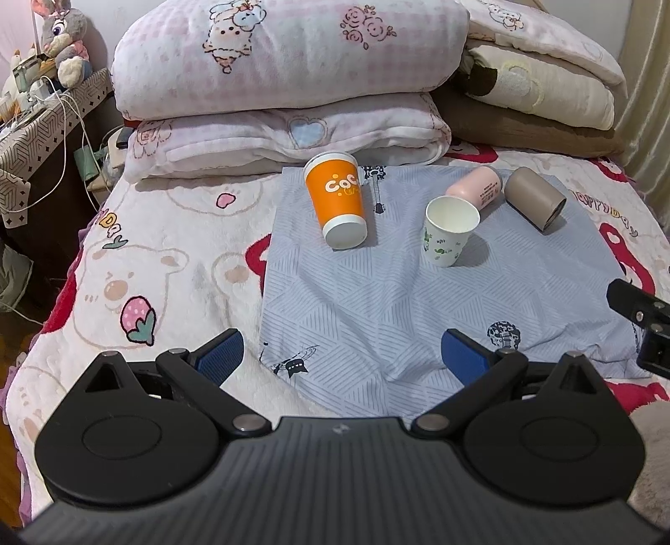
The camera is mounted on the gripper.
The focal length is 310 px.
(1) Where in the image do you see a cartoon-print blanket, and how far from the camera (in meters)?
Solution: [147, 272], 0.411 m
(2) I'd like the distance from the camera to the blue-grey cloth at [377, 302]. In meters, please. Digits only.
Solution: 0.385
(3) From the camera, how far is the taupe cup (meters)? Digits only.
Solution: 0.448
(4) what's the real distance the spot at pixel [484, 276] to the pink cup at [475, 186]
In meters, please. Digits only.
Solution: 0.144
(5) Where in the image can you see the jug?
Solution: Not visible.
